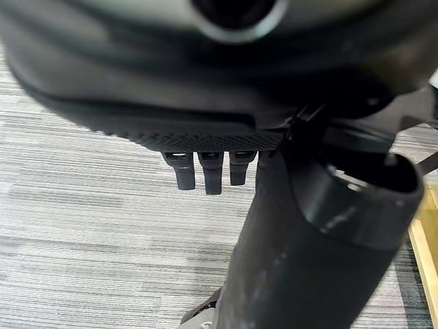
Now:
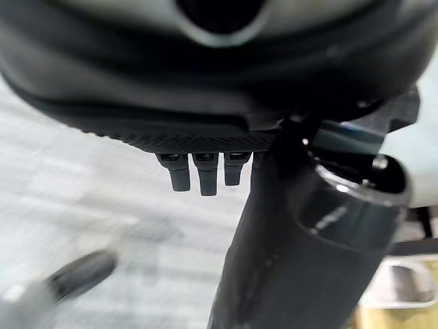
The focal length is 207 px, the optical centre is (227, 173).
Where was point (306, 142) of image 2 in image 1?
moved
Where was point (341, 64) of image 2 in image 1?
on the gripper
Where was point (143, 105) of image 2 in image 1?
on the gripper
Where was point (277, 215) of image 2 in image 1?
on the gripper
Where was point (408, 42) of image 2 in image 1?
on the gripper
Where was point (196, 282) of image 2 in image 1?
hidden
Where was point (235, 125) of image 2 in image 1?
on the gripper
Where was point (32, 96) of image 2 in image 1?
on the gripper
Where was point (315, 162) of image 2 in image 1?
on the gripper
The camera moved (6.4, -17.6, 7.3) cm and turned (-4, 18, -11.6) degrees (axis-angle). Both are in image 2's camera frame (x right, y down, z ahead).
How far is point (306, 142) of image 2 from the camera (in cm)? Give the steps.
Same point in image 1: it moved, so can't triangulate
Estimated depth ~ 6.1 cm
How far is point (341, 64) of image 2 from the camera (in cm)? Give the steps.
Same point in image 1: it moves with the camera, so can't triangulate
Estimated depth ~ 4.9 cm
